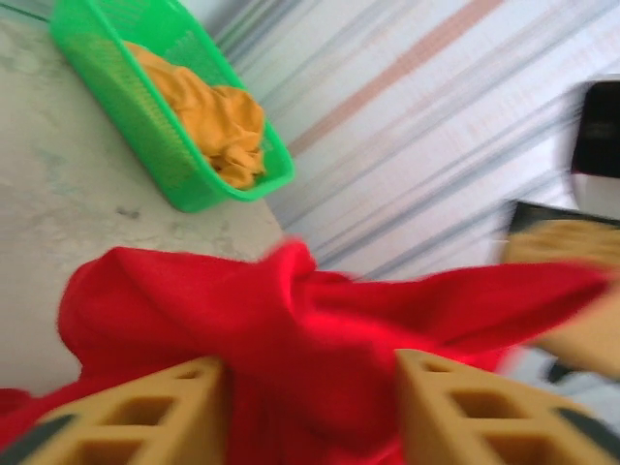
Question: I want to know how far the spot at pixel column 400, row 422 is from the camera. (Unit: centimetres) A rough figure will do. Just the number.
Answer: 9

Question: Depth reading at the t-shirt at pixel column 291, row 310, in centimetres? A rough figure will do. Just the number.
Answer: 9

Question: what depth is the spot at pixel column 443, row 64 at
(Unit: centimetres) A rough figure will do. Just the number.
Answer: 64

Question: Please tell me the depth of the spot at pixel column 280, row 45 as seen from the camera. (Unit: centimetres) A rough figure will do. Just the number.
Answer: 73

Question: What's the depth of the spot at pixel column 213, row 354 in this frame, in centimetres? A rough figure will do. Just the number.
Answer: 9

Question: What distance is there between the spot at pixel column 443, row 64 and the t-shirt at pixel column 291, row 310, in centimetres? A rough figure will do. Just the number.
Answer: 67

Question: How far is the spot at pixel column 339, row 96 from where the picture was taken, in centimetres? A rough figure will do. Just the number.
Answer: 71

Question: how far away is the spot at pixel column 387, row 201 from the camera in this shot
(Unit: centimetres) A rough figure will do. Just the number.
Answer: 71

